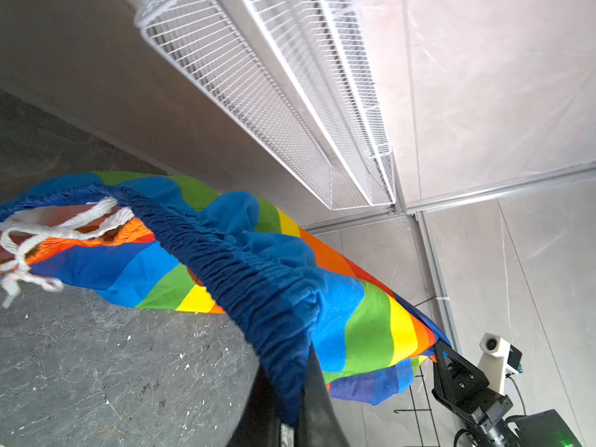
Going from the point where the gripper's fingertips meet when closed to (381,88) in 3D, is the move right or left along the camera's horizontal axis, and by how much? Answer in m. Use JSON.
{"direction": "right", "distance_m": 0.138}

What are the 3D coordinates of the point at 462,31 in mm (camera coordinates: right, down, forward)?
(212, -232, 322)

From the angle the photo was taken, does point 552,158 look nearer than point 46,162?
No

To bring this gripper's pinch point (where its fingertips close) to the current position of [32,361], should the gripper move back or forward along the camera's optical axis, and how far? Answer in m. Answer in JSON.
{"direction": "forward", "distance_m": 0.195}

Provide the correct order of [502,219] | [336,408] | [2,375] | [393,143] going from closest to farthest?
1. [2,375]
2. [393,143]
3. [502,219]
4. [336,408]

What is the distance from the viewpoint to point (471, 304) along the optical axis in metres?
0.751

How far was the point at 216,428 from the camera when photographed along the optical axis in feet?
1.689

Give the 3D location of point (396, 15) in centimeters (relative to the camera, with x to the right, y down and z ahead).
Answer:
(12.0, -23.8, 30.1)

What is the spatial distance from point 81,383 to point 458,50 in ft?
2.172

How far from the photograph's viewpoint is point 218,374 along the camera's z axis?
543mm

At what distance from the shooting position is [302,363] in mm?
72

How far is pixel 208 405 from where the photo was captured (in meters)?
0.505

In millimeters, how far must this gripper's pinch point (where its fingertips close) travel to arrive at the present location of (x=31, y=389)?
386

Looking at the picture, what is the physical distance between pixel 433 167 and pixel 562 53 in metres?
0.287

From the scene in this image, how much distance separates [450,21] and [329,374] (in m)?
0.397

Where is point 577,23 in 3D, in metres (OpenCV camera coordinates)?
(0.351, -0.236, 0.319)

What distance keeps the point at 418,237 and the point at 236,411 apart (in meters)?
0.705

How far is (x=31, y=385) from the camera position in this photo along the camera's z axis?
28.8cm

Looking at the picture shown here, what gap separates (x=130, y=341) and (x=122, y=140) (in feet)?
1.043

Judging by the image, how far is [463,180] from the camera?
71.2cm

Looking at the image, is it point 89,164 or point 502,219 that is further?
point 502,219

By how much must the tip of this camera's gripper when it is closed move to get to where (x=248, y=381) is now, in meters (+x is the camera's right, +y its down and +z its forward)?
(-0.118, 0.314, 0.528)

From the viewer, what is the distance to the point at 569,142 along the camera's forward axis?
57.0 centimetres

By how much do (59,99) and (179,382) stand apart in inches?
18.76

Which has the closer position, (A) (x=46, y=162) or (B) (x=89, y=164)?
(A) (x=46, y=162)

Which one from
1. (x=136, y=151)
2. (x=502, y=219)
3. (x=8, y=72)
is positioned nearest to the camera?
(x=8, y=72)

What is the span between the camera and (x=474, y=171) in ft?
2.184
